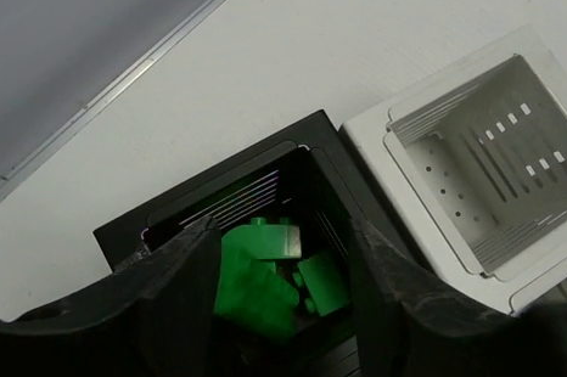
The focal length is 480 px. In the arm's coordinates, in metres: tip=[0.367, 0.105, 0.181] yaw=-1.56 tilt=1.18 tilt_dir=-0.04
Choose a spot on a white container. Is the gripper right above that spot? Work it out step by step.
White container: pixel (499, 166)
Spot straight below the gripper: (265, 267)
Offset right in the picture ~ 0.134 m
Offset up in the picture ~ 0.060 m
Picture right, in the arm's axes = (cos(yaw), sin(yaw)) = (cos(-1.56), sin(-1.56)) = (0.011, -1.000)
Picture up, in the arm's axes = (-sin(yaw), cos(yaw)) = (1.000, 0.011)
Move = offset right * picture right + offset up * picture up = 0.134 * (0.011, -1.000) + 0.060 * (1.000, 0.011) = (0.061, -0.133) m
Target = tip + move = (0.367, 0.105) + (0.061, -0.133) = (0.428, -0.028) m
Distance to move = sqrt(0.061**2 + (-0.133)**2) = 0.146 m
Lined up (within 0.02 m)? 0.146 >= 0.02, so no
